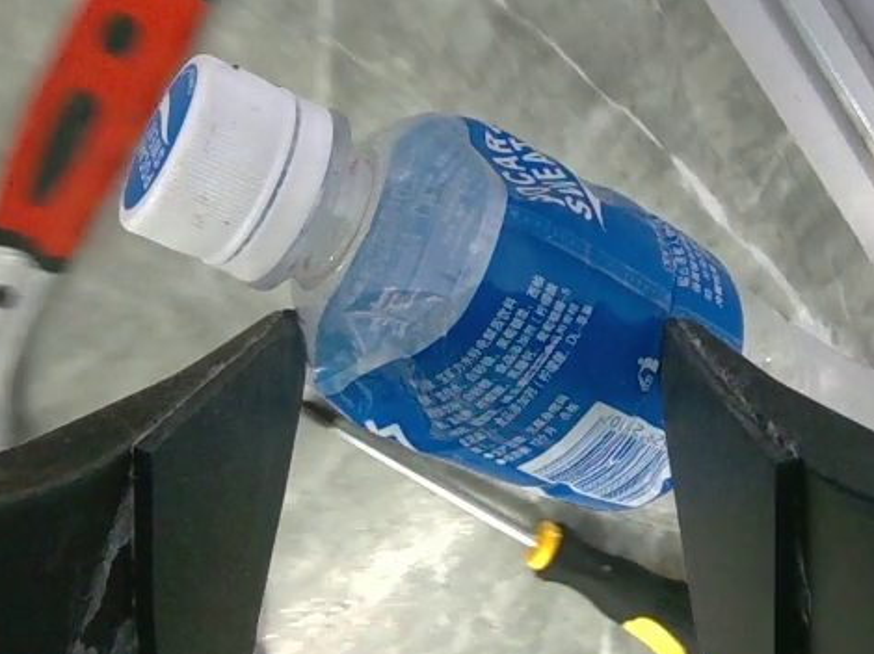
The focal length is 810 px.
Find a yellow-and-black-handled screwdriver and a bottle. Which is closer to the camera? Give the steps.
Yellow-and-black-handled screwdriver: at (644, 599), depth ≈ 28.8 cm
Bottle: at (489, 281), depth ≈ 12.9 cm
Compare the depths: 12.9 < 28.8
Answer: bottle
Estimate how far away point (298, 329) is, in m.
0.138
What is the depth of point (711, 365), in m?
0.114
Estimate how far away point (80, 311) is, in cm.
27.7
